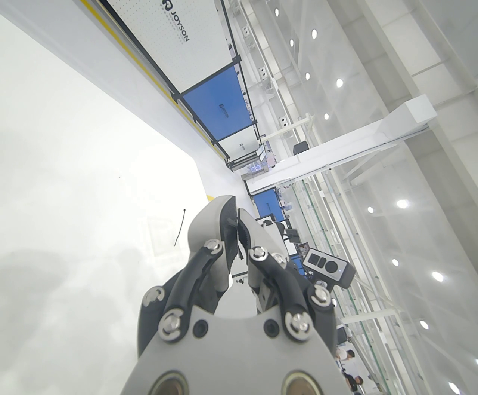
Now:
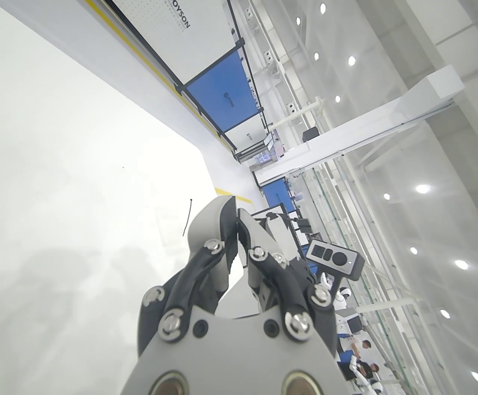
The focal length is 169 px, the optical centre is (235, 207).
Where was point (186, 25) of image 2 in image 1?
[186, 39]
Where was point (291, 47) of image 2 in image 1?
[284, 66]
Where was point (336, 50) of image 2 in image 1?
[326, 71]
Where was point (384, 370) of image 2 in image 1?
[368, 382]
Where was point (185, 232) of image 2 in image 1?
[177, 241]
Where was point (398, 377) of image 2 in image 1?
[381, 389]
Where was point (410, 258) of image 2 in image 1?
[392, 269]
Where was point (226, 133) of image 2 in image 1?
[220, 142]
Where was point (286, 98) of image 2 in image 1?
[279, 112]
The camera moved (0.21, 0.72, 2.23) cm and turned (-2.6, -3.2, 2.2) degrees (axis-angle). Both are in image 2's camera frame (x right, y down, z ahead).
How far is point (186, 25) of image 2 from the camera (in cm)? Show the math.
Same point in image 1: (186, 39)
Lens distortion: small
Without the rotation = (186, 39) rotated by (2.6, 3.2, -2.2) degrees = (187, 28)
Shift in y = 28 - 25 = 3 px, too small to triangulate
Depth ≈ 148.6 cm
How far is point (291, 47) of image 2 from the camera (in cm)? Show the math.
Same point in image 1: (284, 66)
Lens distortion: small
Without the rotation = (284, 66) rotated by (2.6, 3.2, -2.2) degrees = (291, 48)
Shift in y = 48 - 47 = 1 px, too small to triangulate
Depth ≈ 453.0 cm
